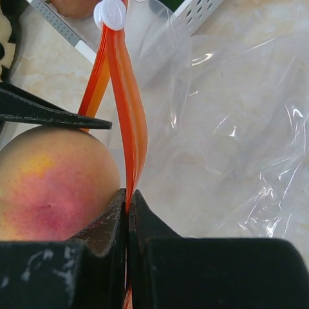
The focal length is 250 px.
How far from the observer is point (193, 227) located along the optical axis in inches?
12.20

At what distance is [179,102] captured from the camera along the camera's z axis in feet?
1.037

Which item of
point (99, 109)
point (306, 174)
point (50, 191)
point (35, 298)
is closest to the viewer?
point (35, 298)

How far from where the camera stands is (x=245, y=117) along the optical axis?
0.984 feet

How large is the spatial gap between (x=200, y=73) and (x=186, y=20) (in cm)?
6.2

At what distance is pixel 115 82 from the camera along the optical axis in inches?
4.97

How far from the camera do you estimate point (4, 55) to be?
34.3 cm

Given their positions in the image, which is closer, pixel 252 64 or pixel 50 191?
pixel 50 191

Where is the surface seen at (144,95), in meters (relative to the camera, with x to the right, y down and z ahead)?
(-0.013, -0.076, 0.325)

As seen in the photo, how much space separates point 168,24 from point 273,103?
146 mm

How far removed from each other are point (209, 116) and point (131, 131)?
0.668 ft

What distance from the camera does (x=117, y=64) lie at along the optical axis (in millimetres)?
127

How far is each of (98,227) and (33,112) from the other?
0.071 meters

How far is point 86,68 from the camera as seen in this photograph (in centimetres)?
34.4

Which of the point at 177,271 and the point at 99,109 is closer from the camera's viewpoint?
the point at 177,271

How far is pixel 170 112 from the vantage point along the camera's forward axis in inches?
12.53

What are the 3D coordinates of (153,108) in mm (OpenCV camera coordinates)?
(-2, -58, 323)
